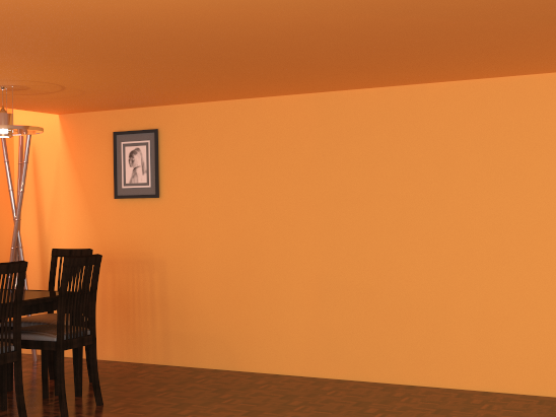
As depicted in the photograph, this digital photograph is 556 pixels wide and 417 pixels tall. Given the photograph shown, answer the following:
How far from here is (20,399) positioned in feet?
13.8

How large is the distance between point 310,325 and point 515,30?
7.97 feet

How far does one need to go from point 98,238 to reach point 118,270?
0.27 m

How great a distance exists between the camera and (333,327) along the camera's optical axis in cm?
540

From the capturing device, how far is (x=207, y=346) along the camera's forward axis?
19.0 ft

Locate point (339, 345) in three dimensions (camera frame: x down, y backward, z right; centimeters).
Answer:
(81, -538, 36)

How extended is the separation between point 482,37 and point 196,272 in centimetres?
272

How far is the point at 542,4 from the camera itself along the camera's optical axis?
3.16 metres

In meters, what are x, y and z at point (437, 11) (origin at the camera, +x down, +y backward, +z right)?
(-0.70, -3.22, 0.57)

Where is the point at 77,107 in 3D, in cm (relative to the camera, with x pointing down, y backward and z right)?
(-67, -586, -132)

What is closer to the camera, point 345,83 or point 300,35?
point 300,35

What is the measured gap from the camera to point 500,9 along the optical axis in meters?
3.22

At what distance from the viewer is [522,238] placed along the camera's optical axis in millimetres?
4917

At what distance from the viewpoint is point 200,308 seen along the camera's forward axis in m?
5.80

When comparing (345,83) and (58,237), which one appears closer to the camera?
(345,83)

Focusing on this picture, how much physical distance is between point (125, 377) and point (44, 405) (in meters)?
0.81

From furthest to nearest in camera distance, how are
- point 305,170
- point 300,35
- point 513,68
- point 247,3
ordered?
point 305,170 → point 513,68 → point 300,35 → point 247,3

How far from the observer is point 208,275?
18.9ft

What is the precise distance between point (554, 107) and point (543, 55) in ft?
2.14

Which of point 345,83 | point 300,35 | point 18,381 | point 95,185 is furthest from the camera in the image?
point 95,185

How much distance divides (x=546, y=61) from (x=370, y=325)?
1.80 meters

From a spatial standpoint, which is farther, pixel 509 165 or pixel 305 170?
pixel 305 170

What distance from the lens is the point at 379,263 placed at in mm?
5267
